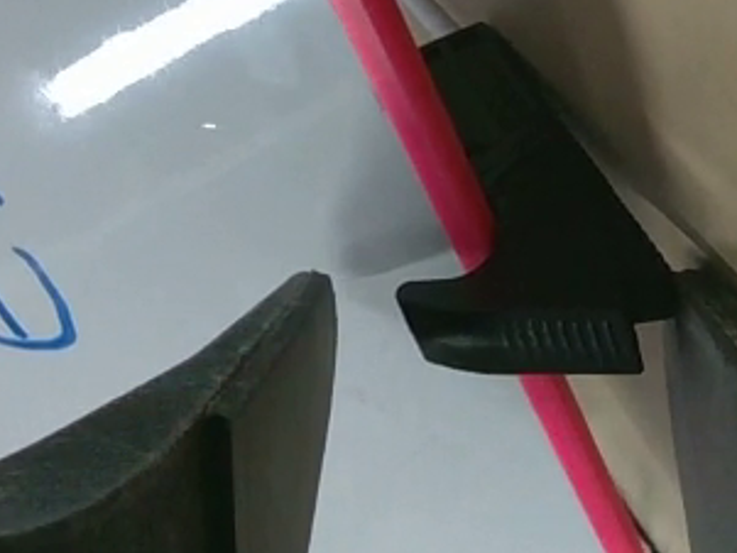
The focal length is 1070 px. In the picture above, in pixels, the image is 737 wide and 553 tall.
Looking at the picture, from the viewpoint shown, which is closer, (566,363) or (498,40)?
(566,363)

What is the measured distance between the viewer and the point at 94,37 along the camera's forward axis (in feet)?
0.460

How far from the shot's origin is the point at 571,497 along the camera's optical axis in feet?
0.565

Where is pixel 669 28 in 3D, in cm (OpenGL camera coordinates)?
(3.1, 2.6, -10.6)

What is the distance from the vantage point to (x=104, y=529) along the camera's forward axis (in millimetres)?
70

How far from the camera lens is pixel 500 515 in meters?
0.179

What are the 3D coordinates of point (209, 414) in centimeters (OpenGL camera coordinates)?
(-1.3, -1.2, -9.6)

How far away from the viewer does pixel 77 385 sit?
0.194m

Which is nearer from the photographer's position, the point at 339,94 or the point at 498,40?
the point at 339,94

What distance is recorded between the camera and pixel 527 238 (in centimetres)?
14.1

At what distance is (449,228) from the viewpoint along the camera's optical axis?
142 mm

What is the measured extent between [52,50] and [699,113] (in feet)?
0.273

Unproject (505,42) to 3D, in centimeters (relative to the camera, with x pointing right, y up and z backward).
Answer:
(2.2, 3.7, -16.5)

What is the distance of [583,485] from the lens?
0.558 feet

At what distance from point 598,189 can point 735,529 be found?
0.176 feet

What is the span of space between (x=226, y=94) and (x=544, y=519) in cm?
8.7

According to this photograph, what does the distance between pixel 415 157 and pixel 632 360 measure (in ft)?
0.126

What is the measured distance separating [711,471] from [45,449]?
6.8 centimetres

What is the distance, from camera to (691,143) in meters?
0.117

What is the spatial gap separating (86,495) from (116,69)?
0.268 feet
